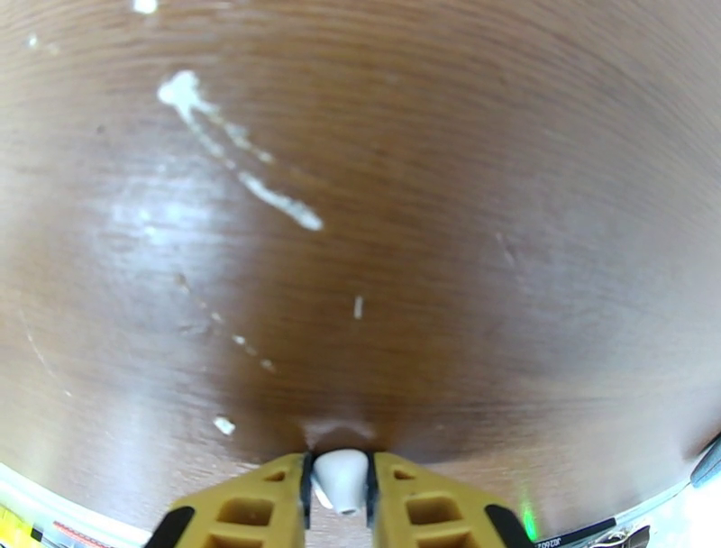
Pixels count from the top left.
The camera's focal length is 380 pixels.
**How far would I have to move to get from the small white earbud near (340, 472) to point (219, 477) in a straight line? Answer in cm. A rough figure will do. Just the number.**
4

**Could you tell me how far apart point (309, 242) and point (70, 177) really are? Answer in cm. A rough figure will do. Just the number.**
4

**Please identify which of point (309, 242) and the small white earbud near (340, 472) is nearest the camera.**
point (309, 242)

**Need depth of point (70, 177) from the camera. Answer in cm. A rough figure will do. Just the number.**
5

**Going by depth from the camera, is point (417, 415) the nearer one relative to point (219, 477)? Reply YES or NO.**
YES.

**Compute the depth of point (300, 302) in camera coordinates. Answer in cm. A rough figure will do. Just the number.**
6

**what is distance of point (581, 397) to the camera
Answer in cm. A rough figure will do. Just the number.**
8

